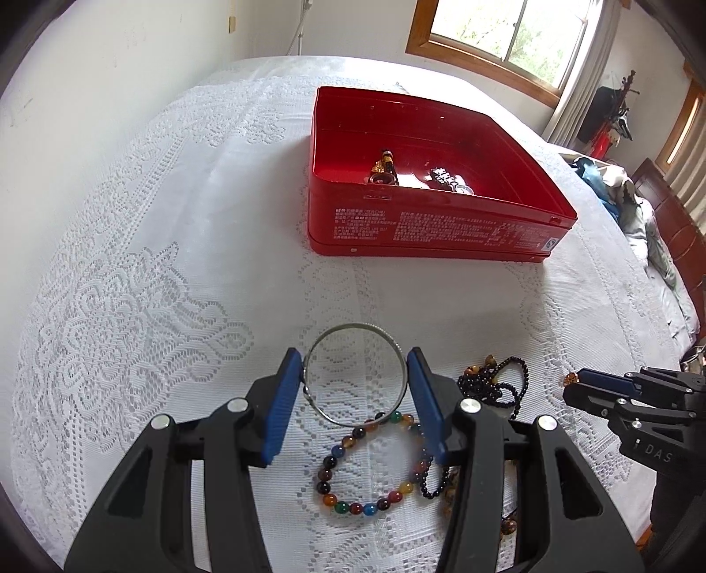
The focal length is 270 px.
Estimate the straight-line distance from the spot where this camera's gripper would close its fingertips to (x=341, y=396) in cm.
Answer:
3.5

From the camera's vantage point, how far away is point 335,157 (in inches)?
11.16

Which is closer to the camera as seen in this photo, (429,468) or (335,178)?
(429,468)

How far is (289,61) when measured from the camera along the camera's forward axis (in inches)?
24.88

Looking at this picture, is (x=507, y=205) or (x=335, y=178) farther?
(x=335, y=178)

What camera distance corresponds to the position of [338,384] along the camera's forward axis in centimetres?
15.5

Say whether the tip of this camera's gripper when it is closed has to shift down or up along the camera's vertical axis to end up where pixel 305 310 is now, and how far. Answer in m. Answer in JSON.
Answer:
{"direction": "up", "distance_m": 0.022}

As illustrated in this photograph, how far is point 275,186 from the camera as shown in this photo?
0.24 meters

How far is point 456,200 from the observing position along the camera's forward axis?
167 millimetres

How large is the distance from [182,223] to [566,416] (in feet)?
1.23

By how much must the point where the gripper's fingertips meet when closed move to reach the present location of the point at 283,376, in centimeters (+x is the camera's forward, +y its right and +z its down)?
(-3.5, -2.6, -0.3)

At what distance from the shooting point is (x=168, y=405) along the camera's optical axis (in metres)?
0.13

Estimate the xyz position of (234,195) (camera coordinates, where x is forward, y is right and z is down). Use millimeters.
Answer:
(234, -117, -93)

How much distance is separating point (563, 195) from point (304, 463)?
318mm

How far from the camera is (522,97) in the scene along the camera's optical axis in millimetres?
1446

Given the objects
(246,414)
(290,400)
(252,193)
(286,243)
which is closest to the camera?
(246,414)

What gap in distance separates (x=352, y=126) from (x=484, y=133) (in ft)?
0.62

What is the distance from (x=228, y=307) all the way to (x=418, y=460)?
0.16 metres

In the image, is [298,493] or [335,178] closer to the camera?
[298,493]

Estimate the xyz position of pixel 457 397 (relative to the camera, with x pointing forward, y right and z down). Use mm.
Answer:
(82, 35, 36)

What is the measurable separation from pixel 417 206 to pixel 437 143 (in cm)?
24.4

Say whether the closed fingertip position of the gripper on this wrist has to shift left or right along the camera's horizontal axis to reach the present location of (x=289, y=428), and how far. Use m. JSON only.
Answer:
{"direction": "left", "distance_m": 0.037}

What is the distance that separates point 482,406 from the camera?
7.4 cm

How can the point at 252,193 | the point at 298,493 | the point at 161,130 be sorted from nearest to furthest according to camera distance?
1. the point at 298,493
2. the point at 252,193
3. the point at 161,130

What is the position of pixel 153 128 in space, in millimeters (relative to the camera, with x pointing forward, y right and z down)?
(326, -368, -299)

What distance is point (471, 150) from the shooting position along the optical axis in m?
0.34

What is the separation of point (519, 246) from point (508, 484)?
0.20 meters
